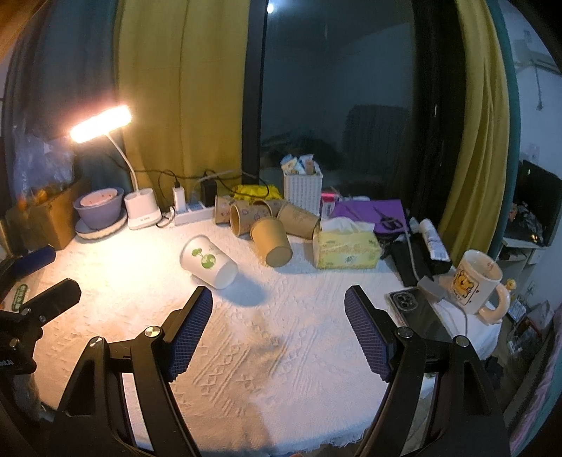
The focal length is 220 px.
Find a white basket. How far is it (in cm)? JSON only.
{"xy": [303, 188], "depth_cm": 55.0}
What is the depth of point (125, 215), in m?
0.499
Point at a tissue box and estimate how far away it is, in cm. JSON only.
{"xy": [346, 246], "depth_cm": 37.5}
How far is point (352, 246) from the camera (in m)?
0.374
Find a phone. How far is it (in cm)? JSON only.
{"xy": [411, 304], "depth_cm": 28.8}
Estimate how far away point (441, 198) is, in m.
0.800
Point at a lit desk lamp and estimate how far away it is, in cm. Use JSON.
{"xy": [141, 207], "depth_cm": 51.3}
